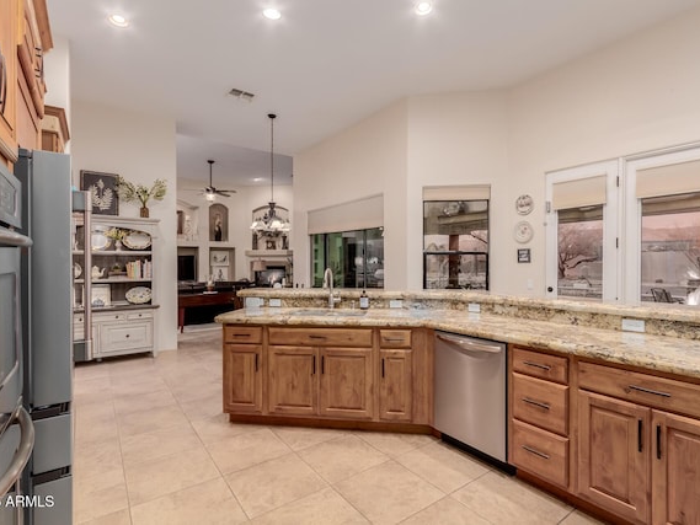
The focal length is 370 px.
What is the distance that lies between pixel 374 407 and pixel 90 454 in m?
1.99

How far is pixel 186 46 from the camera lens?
365cm

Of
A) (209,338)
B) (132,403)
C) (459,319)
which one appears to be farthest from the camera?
(209,338)

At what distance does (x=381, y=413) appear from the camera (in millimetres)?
2801

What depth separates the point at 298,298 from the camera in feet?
11.6

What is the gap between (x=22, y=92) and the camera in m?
1.53

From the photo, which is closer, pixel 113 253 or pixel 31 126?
pixel 31 126

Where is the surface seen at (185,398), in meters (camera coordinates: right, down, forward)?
(-1.58, 1.32, 3.64)

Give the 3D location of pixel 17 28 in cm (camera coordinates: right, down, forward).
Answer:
(-117, -82, 135)

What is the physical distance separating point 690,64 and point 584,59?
0.92 m

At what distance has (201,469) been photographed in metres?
2.39

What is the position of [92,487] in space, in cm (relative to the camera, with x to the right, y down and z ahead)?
(-150, 132, 222)

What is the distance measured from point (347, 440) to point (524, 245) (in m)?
2.88

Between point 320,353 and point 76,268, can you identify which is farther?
point 76,268

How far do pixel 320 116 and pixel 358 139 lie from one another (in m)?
0.64

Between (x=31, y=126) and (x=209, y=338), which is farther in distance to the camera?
(x=209, y=338)

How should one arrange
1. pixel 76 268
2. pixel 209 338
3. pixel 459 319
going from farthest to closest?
pixel 209 338 > pixel 76 268 > pixel 459 319

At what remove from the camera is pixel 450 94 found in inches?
176

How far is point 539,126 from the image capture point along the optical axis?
403 centimetres

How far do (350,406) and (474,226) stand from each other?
273cm

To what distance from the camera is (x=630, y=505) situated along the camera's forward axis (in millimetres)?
1715

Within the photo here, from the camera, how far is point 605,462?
1.81 meters

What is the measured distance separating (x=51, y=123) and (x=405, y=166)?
340cm
